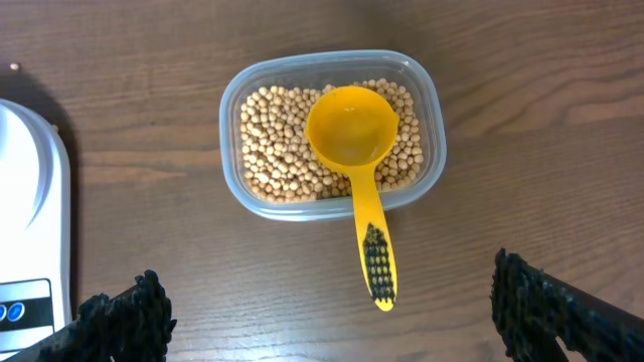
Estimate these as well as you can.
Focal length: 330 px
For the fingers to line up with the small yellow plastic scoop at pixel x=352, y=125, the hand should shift 2.5 cm right.
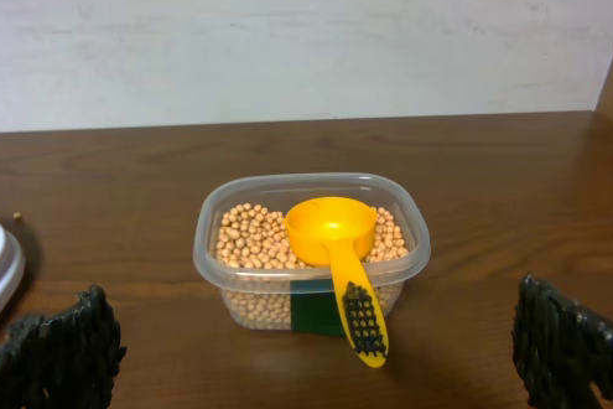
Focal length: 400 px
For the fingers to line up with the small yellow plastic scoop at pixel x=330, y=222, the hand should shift 1.7 cm right.
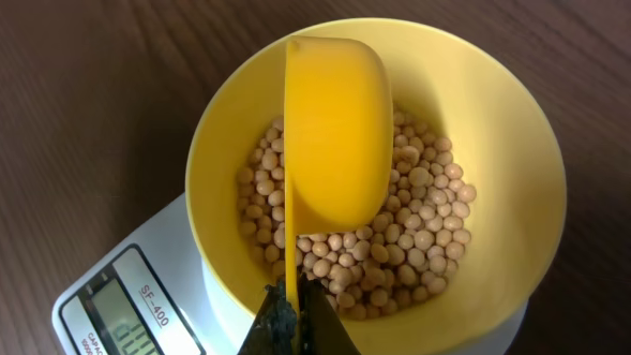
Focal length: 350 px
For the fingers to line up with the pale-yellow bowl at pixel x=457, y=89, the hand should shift 6.5 cm right.
